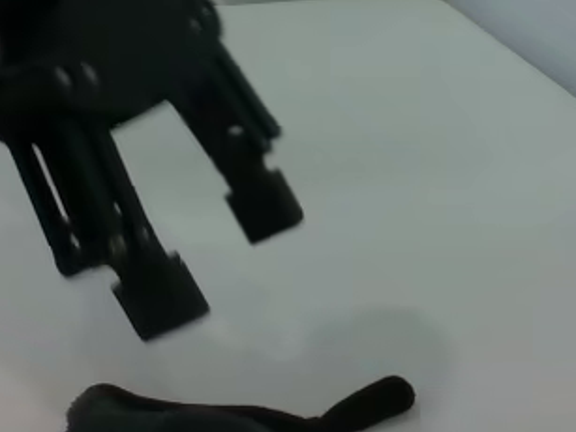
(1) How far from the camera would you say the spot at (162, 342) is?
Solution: 472 millimetres or so.
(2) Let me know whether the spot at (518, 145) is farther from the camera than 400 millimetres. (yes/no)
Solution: yes
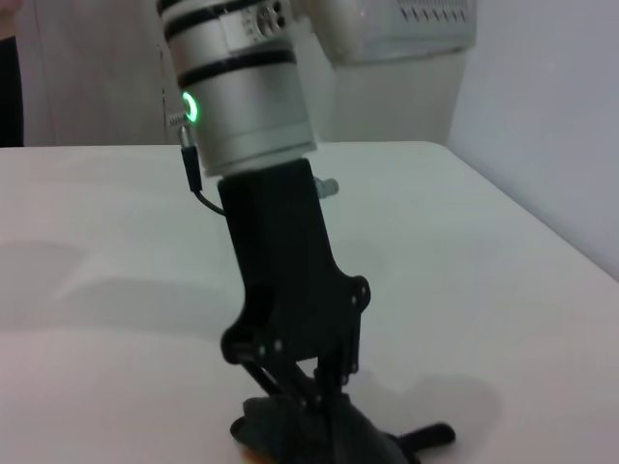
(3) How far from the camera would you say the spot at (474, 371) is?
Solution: 426 millimetres or so.
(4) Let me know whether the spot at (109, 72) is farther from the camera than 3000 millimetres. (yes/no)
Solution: no
